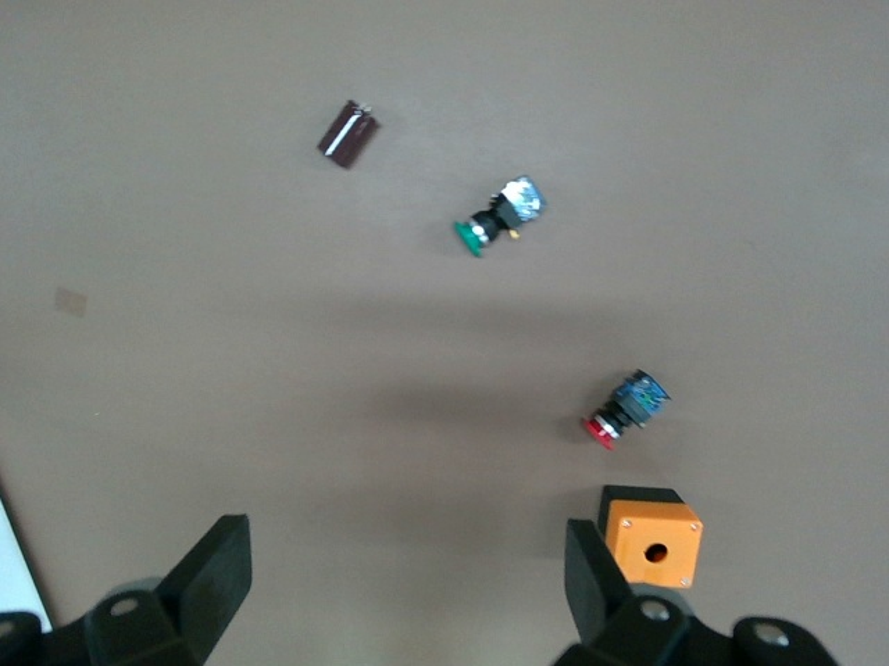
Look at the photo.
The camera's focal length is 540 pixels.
Question: What forward advance puts the fingertips level with the orange box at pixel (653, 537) (cm)? Use a full sentence.
Answer: The approach-axis offset between the TCP and the orange box is 31.5 cm.

Question: Relative to the gripper's current aim, how far over and up or down is the orange box (cm)? Use a full sentence.
Answer: The gripper is lined up with the orange box once it moves 20.5 cm to the right and 16.7 cm down.

